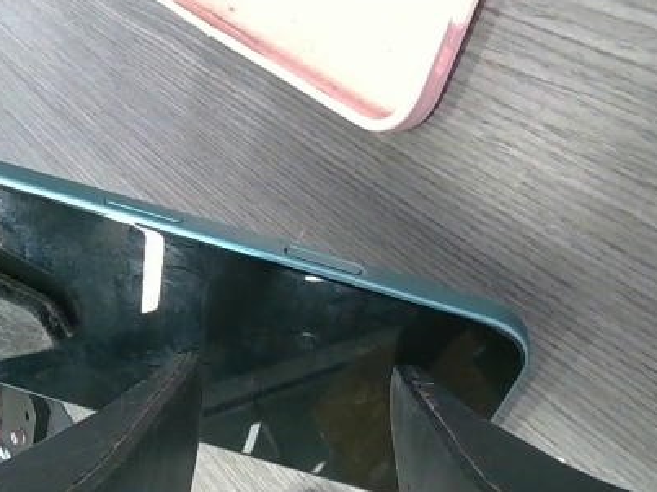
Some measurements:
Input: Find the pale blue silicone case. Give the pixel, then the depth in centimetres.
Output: I don't see the pale blue silicone case anywhere in the frame.
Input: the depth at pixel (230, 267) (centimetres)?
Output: Looking through the camera, pixel (230, 267) is about 13.9 cm away.
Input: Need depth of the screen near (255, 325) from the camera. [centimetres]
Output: The distance from the camera to the screen near (255, 325) is 14.6 cm.
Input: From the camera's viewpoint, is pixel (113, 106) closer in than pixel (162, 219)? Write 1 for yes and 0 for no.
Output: 0
